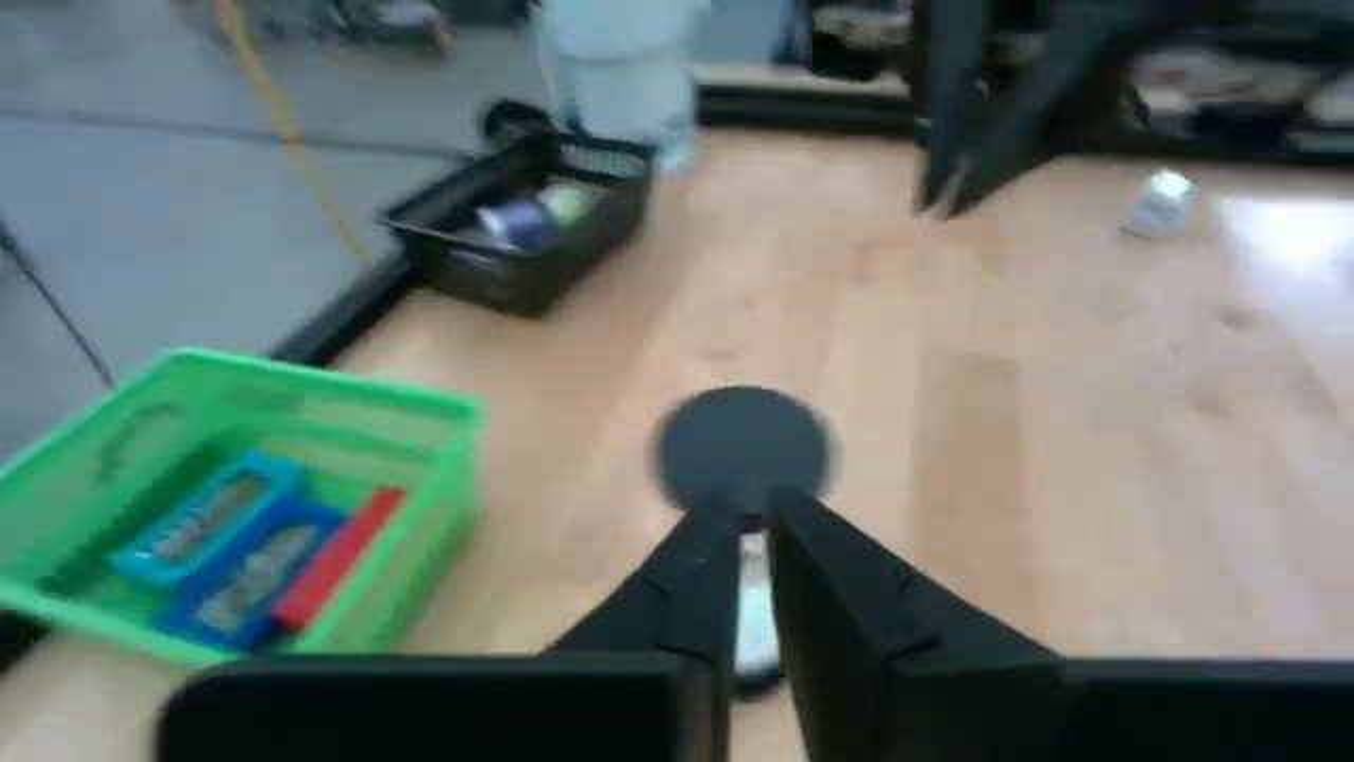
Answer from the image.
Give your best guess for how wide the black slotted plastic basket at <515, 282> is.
The true width of the black slotted plastic basket at <515, 282> is 164 mm.

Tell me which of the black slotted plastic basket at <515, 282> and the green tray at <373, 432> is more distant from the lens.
Of the pair the black slotted plastic basket at <515, 282> and the green tray at <373, 432>, the one farther out is the black slotted plastic basket.

